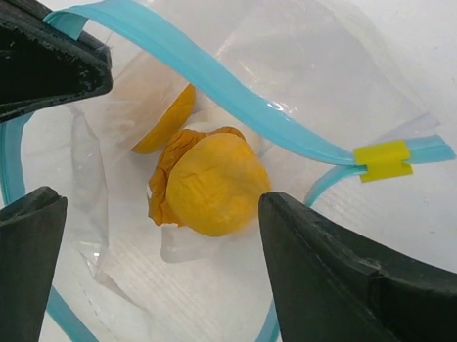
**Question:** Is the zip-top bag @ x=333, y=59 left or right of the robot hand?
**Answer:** Right

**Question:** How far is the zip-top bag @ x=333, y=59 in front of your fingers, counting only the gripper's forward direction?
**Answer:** About 20.1 centimetres

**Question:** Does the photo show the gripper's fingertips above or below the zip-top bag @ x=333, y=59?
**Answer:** Below

